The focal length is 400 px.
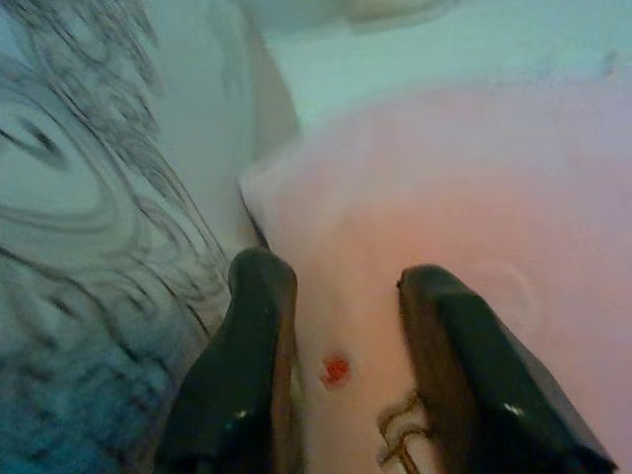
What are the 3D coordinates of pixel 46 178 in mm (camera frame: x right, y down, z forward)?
(-60, -13, 89)

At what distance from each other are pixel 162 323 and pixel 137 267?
0.016m

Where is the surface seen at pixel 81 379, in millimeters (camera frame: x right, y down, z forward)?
(-42, 25, 70)

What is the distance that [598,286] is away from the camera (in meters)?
0.101

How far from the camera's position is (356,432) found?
90mm

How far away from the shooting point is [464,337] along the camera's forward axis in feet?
0.226

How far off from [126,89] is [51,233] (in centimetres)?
8.4

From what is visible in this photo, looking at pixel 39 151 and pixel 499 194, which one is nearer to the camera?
pixel 39 151

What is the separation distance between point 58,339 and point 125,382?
0.049ft

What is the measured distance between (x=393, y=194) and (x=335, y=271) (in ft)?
0.115

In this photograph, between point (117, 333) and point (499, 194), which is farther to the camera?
point (499, 194)

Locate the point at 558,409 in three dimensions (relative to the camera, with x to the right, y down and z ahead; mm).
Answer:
(36, 26, 61)

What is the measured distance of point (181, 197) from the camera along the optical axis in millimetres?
139

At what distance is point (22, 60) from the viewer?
104 millimetres

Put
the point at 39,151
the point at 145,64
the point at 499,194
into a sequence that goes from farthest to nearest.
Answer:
the point at 145,64 > the point at 499,194 > the point at 39,151

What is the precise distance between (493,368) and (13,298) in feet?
0.261

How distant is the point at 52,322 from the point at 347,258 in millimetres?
76

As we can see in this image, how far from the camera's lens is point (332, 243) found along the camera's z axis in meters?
0.128

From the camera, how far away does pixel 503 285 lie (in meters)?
0.106

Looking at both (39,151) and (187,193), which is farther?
(187,193)

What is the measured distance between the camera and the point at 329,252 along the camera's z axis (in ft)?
0.415

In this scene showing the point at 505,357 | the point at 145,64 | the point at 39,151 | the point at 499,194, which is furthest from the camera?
the point at 145,64

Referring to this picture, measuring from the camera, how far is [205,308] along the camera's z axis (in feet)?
0.362
